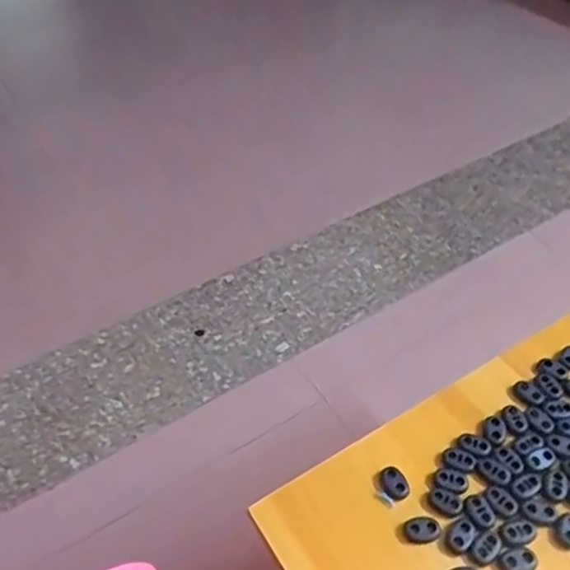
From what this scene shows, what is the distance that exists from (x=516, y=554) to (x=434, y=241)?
973mm

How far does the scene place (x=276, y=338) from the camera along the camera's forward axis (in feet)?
3.601

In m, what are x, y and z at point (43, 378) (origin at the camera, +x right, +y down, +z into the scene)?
(-0.411, 0.159, 1.031)

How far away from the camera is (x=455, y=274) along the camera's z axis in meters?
1.216

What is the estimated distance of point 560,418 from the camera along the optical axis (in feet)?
1.369

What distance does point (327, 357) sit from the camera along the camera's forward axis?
3.498 ft

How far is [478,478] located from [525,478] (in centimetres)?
3.0

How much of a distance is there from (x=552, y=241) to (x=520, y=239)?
0.201 feet

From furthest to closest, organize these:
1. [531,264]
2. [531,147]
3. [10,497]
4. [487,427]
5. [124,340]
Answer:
[531,147] > [531,264] > [124,340] > [10,497] > [487,427]

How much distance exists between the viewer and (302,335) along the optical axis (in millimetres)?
1098

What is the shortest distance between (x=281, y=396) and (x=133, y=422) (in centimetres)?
24.3

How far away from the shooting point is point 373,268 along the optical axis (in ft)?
4.035

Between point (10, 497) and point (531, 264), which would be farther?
point (531, 264)

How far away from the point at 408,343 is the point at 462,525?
708 mm

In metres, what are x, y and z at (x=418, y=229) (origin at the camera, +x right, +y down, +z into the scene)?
(0.286, -0.119, 1.295)

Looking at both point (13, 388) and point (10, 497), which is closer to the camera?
point (10, 497)

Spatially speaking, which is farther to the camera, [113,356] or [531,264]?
[531,264]

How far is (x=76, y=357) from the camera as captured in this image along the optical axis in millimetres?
1056

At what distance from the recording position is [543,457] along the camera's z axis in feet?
1.297

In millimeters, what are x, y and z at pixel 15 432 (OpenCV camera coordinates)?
(-430, 236, 967)

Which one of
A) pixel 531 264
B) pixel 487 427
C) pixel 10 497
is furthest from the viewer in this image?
pixel 531 264

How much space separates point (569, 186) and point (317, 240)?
1.988ft

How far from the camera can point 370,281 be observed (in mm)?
1202
